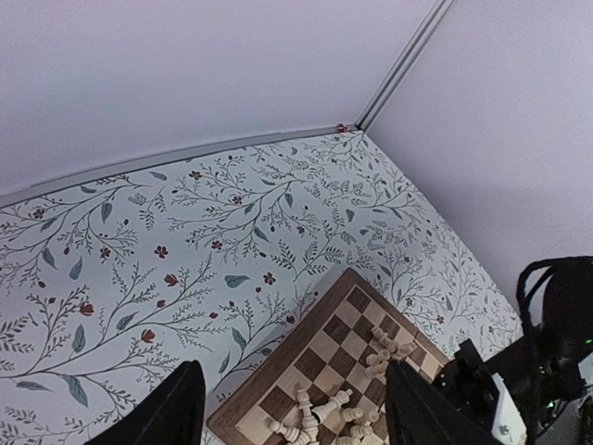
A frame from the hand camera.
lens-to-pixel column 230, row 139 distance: 56.8 cm
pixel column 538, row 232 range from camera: 57.9 cm
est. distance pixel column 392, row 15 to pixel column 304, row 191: 41.4 cm
